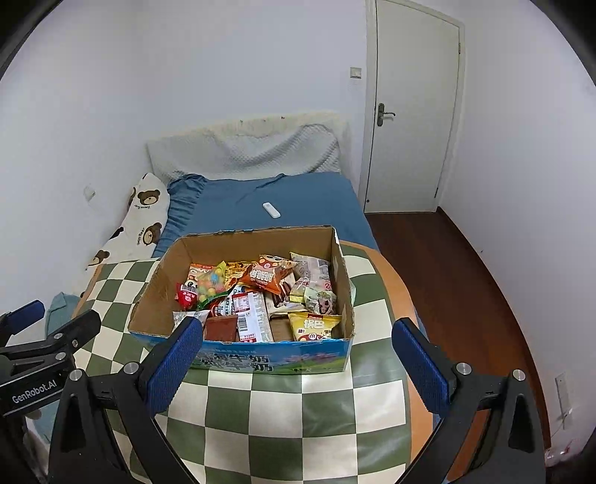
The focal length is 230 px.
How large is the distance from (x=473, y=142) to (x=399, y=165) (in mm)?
691

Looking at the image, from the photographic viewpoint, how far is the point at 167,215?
4.090 ft

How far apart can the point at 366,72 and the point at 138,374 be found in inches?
68.83

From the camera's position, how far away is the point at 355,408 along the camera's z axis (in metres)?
0.27

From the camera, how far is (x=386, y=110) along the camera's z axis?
1348 millimetres

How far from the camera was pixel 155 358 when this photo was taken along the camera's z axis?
0.238 feet

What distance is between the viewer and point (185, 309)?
0.38 meters

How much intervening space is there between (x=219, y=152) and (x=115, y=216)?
823mm

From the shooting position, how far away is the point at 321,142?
143.9 cm

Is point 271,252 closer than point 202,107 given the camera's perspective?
Yes

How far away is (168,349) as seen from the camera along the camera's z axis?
8.0 centimetres

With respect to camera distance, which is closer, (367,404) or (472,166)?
(367,404)

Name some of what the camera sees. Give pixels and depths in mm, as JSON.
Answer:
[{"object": "box", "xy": [260, 362], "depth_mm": 289}]

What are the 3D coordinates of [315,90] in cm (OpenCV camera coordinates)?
(12.9, -106.1, 126.3)

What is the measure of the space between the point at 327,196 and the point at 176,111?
1.22 meters

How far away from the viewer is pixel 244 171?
60.57 inches

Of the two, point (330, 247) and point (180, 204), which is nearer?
point (330, 247)

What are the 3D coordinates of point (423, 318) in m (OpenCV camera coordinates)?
(0.746, 0.396, 1.177)
